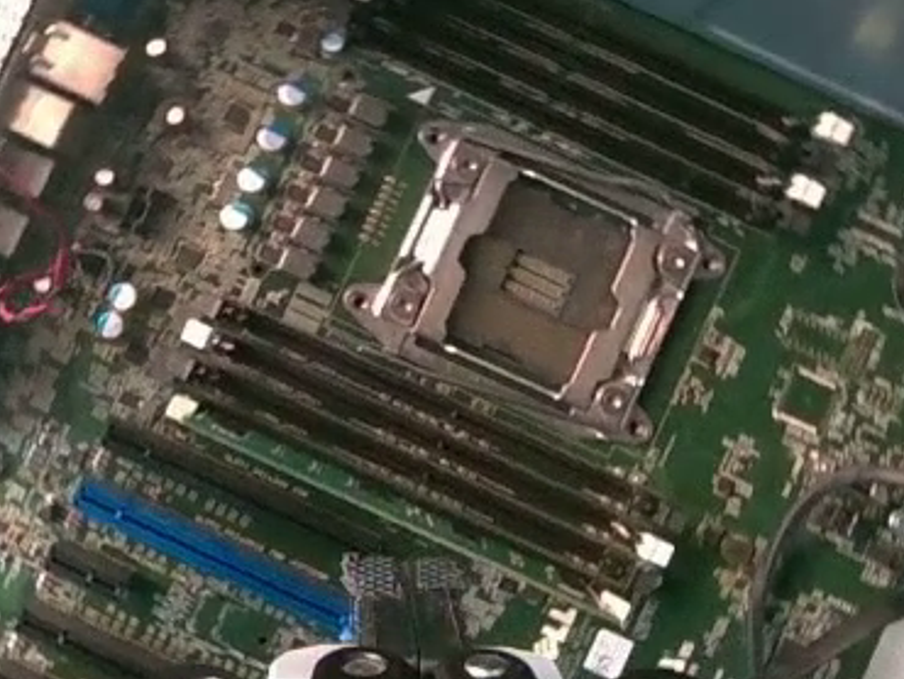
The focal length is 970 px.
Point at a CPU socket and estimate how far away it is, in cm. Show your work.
Position in the image: (538, 282)
Endpoints: (411, 227), (668, 329)
Size in the image = sqrt((668 - 411)^2 + (329 - 227)^2) = 277 px
Real size ≈ 8.5 cm
Distance from the camera = focal length * real size / size in the image = 970 * 8.5 / 277 = 29.8 cm
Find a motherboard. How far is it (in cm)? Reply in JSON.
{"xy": [472, 272], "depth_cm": 29.8}
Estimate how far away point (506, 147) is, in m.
0.297
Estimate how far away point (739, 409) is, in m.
0.300
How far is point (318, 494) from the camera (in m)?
0.299
